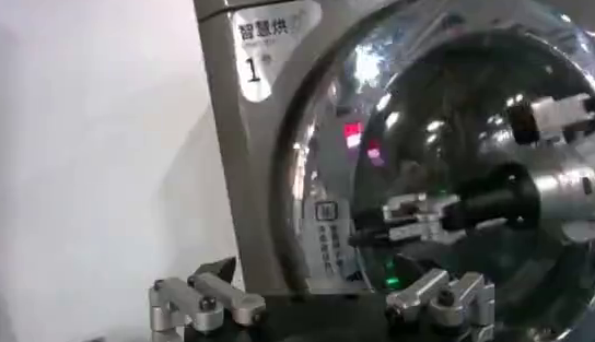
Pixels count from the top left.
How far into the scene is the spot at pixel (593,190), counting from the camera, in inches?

13.5 in

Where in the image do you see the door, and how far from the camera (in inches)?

(465,116), 20.1 in

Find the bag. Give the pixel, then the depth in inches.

not visible

